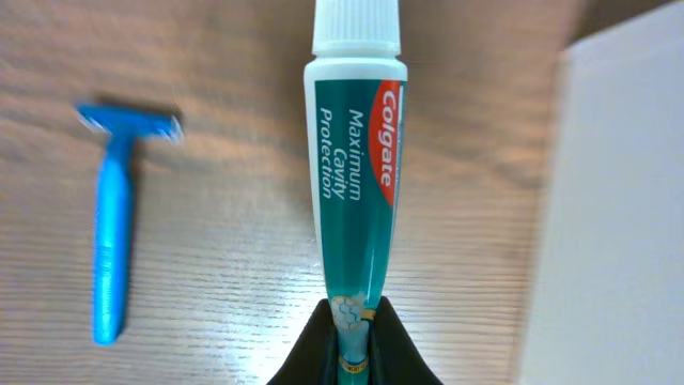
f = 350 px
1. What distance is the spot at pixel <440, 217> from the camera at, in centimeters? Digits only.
18.2
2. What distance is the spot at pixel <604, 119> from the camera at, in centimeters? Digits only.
18.1
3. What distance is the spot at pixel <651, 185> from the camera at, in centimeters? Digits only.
18.8
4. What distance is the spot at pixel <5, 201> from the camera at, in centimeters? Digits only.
16.4
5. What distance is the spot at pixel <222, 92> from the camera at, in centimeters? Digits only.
16.6
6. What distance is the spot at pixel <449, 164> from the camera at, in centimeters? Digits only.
17.9
